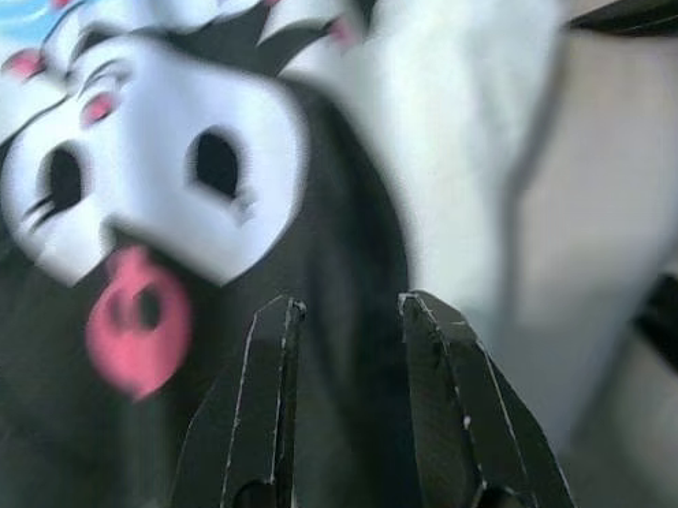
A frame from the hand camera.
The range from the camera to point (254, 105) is 17.6 cm.
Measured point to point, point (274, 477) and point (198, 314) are 9.6 cm apart.
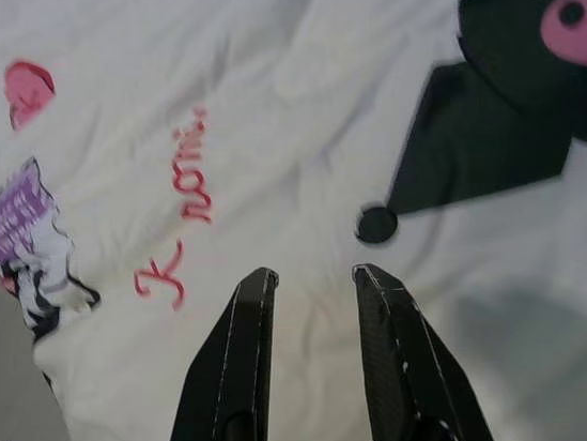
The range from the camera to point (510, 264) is 16.3 cm.
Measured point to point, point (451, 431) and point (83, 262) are 29.3 cm apart.
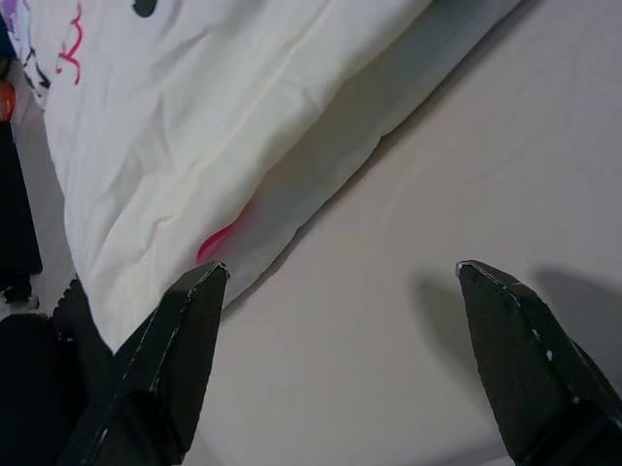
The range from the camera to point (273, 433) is 21.1 cm.
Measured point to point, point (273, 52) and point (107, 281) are 16.1 cm apart.
